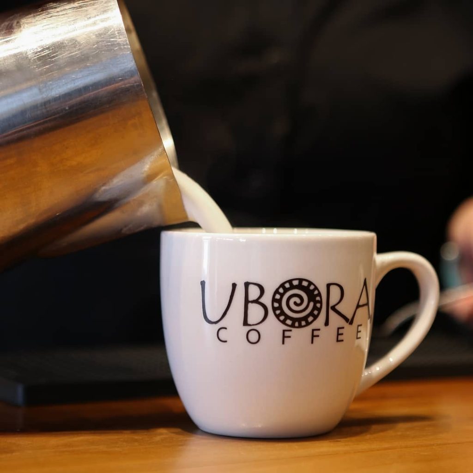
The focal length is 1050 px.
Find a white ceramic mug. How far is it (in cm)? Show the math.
Pixel: (278, 325)
Endpoints: (166, 342), (437, 300)
Span in the image = sqrt((437 - 166)**2 + (342 - 300)**2) = 274 px
True span ~ 10.9 cm
Depth = focal length * true span / span in the image = 1050 * 10.9 / 274 = 41.8 cm
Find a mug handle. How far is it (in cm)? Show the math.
Pixel: (419, 319)
Endpoints: (362, 391), (419, 255)
Span in the image = sqrt((419 - 362)**2 + (391 - 255)**2) = 147 px
True span ~ 6.4 cm
Depth = focal length * true span / span in the image = 1050 * 6.4 / 147 = 45.7 cm
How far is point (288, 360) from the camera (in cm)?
41.4
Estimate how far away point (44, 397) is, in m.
0.467
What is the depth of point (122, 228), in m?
0.440
